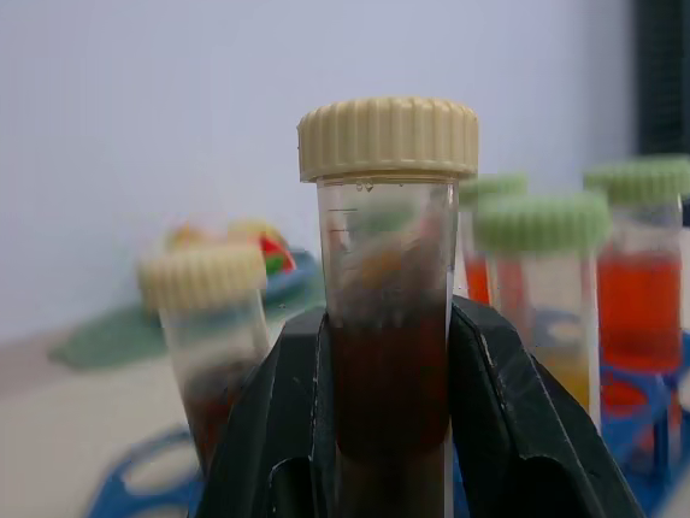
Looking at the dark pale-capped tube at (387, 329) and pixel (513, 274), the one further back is pixel (513, 274).
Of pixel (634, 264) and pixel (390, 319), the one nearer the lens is pixel (390, 319).
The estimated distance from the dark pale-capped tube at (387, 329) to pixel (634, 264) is 145mm.
